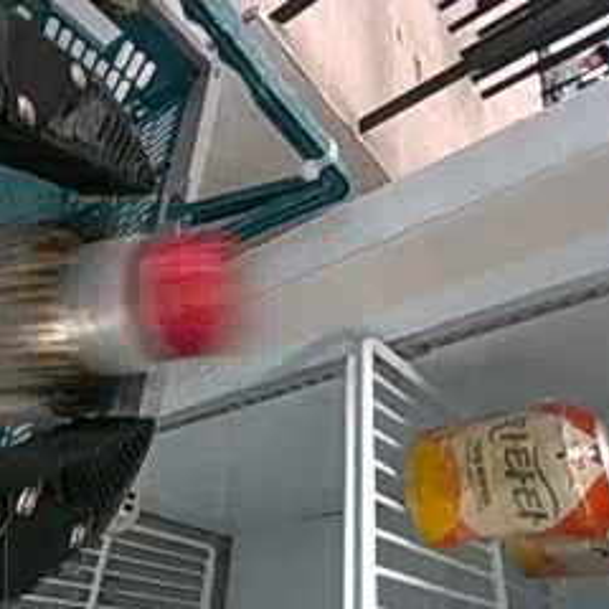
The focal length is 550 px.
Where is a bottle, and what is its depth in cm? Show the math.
Pixel: (531, 473)
Edges: (542, 405), (551, 534)
Size in the image = √((551 − 542)² + (534 − 405)²) = 129 px
Real size ≈ 5.9 cm
Depth = focal length × real size / size in the image = 550 × 5.9 / 129 = 25.2 cm
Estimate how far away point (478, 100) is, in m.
2.497
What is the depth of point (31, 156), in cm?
13.5
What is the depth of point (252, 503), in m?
0.634
